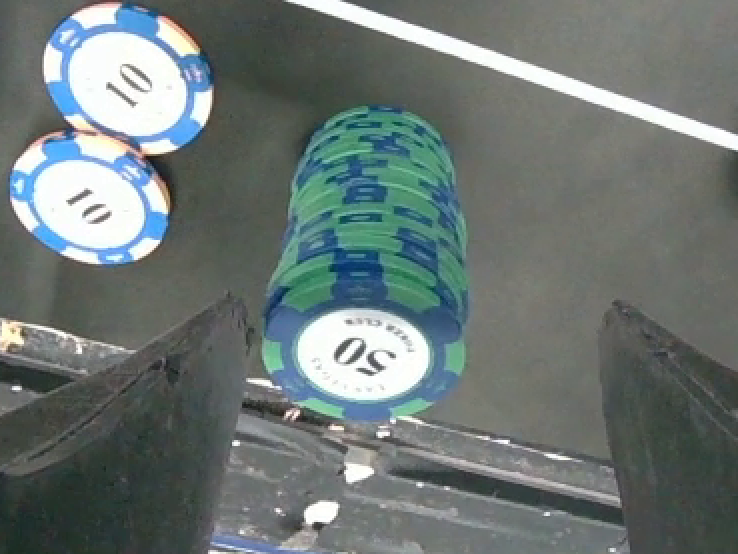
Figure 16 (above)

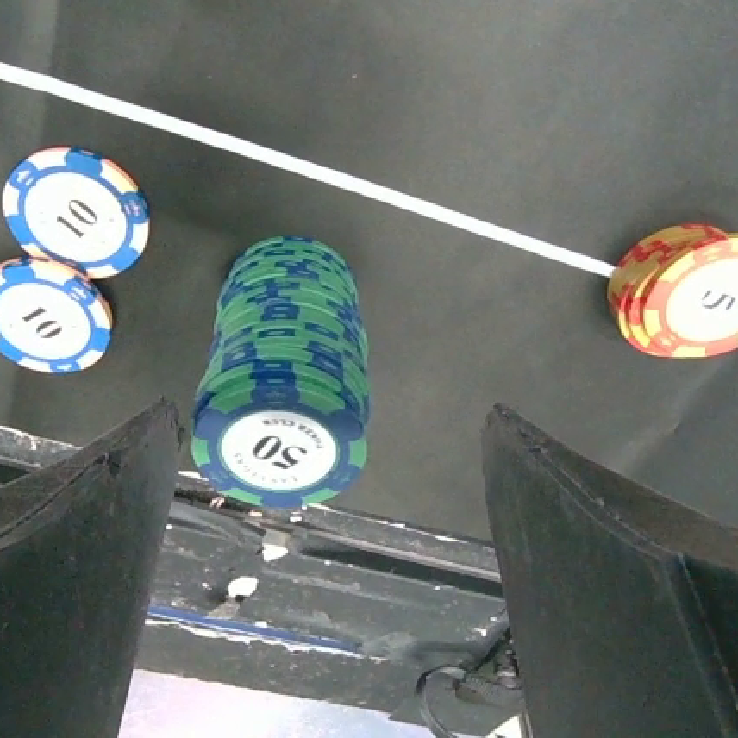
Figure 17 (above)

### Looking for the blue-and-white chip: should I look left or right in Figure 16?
left

